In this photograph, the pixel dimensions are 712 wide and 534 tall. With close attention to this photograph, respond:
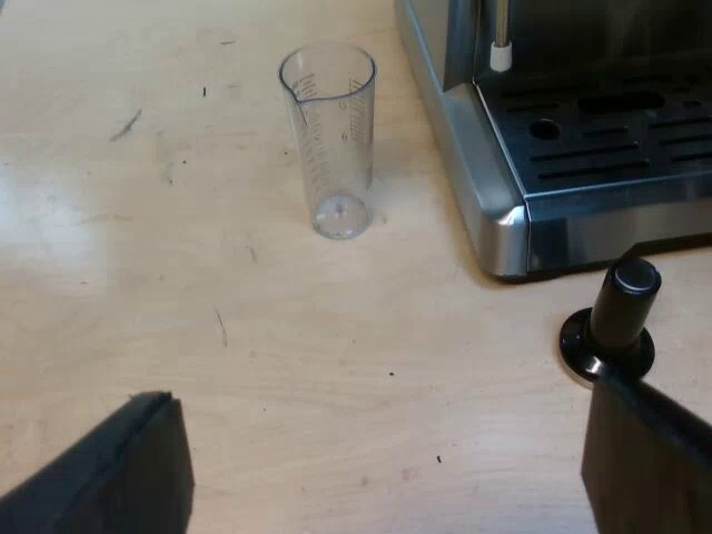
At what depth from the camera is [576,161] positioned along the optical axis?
0.393 meters

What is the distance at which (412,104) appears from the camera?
52.4cm

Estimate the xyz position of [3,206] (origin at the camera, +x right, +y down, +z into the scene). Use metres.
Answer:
(-0.247, -0.053, 0.466)

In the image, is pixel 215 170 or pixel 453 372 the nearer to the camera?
pixel 453 372

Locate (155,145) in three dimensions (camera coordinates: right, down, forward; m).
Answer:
(-0.155, -0.103, 0.503)

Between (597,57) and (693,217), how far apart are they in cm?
13.0

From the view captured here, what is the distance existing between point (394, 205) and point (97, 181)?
21.0cm

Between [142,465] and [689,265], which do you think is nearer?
[142,465]

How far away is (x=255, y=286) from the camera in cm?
41.6

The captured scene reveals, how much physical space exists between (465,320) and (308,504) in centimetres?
13.8

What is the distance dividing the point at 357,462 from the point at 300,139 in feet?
0.594

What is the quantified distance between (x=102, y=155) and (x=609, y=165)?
350 millimetres

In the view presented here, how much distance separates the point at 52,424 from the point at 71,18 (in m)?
0.420

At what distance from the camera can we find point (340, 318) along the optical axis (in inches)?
15.68

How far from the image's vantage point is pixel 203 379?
0.375m

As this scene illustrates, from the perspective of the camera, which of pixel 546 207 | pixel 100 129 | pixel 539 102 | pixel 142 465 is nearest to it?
pixel 142 465

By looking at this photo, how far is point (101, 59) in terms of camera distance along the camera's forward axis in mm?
574

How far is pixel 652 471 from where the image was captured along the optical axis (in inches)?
3.71

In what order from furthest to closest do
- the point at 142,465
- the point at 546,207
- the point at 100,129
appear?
the point at 100,129 → the point at 546,207 → the point at 142,465

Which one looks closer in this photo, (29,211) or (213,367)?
(213,367)

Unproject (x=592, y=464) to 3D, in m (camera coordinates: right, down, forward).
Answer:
(0.039, 0.031, 0.116)

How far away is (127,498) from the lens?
0.094 meters

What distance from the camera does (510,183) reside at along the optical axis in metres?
0.387
